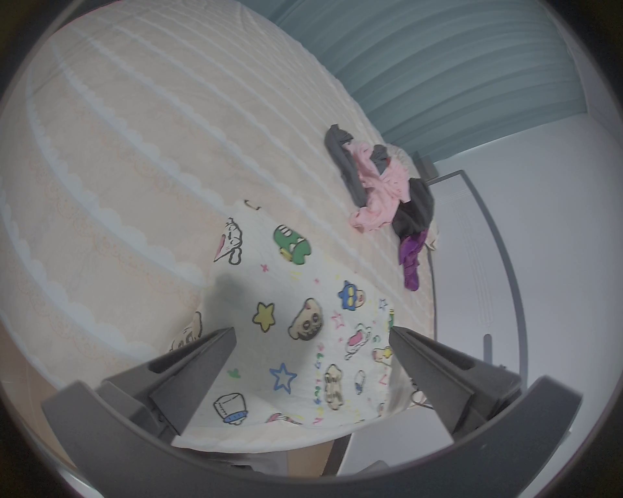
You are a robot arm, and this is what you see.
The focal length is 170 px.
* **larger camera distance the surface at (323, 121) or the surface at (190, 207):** the surface at (323, 121)
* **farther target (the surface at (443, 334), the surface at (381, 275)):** the surface at (443, 334)
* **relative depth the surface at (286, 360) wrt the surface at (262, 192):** -7 centimeters
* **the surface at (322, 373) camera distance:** 16 centimeters
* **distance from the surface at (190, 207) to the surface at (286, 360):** 17 centimeters
